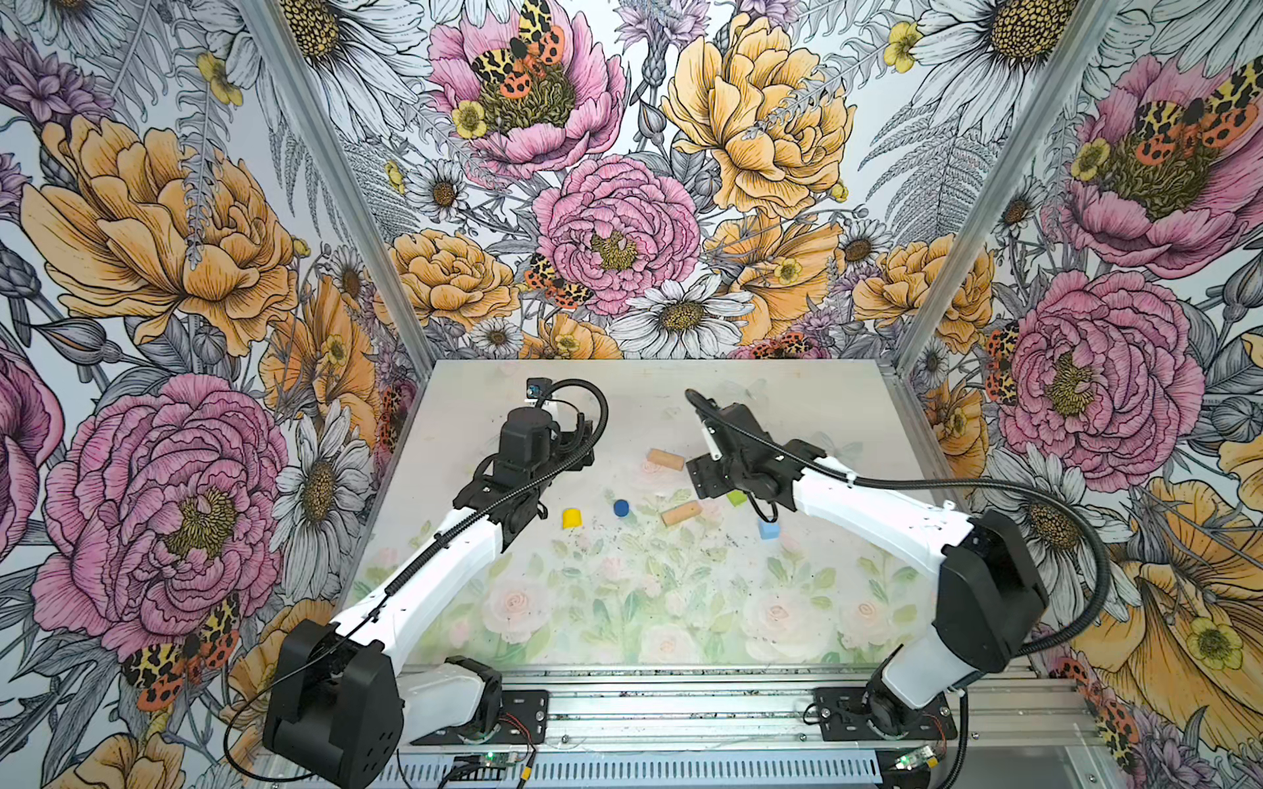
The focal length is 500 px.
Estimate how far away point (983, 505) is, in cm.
100.2
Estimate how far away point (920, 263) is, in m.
1.069
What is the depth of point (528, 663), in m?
0.806
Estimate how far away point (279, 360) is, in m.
0.762
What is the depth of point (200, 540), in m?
0.627
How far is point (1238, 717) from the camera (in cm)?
57.9
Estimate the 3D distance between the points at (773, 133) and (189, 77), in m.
0.826
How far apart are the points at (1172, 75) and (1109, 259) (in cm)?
22.8
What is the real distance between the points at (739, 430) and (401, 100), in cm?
76.3
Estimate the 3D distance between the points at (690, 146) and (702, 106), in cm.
6.6
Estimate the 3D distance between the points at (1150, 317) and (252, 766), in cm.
139.2
